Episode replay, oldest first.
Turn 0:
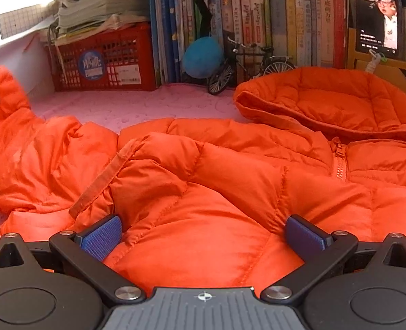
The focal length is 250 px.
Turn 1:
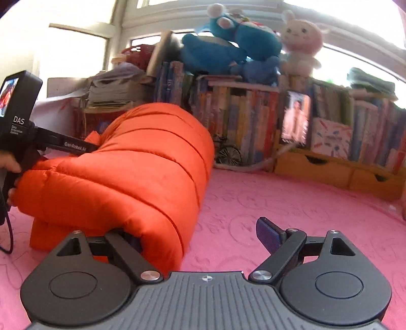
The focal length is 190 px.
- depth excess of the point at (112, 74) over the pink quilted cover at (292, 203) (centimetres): 11.6
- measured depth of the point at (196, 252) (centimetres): 21.8
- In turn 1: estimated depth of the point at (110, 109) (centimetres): 45.2
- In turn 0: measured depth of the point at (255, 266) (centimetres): 12.2
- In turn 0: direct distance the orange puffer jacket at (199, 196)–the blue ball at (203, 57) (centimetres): 31.2
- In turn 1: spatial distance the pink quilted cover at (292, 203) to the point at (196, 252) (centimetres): 23.1
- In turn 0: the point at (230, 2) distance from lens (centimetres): 39.4
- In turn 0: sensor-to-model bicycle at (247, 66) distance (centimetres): 42.9
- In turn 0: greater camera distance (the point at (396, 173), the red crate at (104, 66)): red crate at (104, 66)
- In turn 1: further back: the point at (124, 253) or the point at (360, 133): point at (360, 133)
